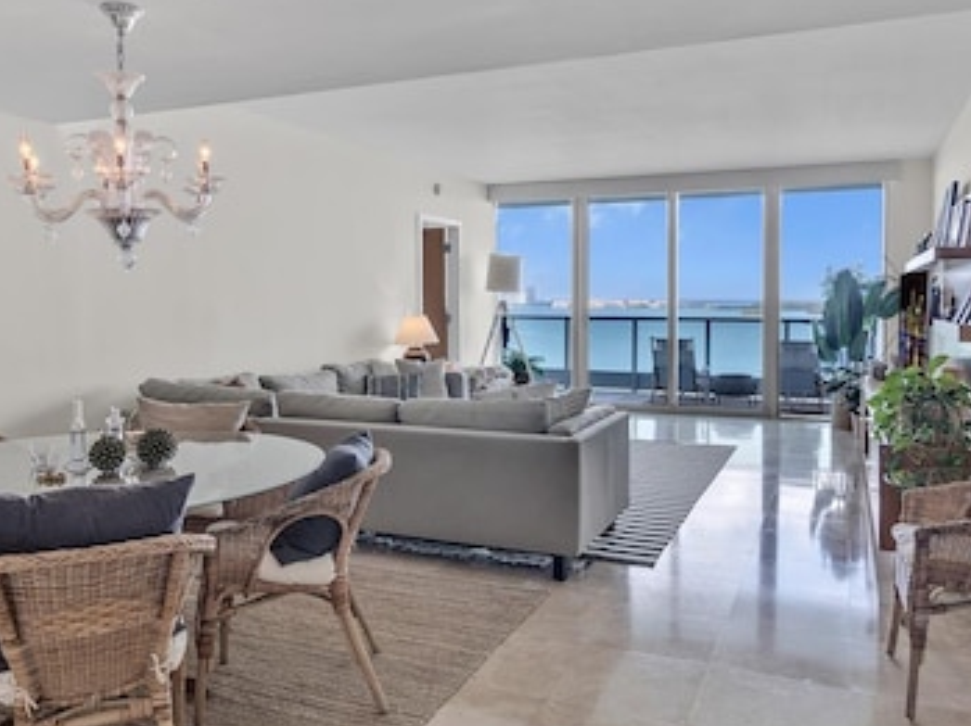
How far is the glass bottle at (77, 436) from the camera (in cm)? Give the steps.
Endpoints: (78, 398), (77, 475)
True size ≈ 28.2 cm
Apparent size = √((78 - 77)² + (475 - 398)²) = 77 px
Focal length ≈ 840 px
Depth = focal length × true size / apparent size = 840 × 28.2 / 77 = 307.6 cm
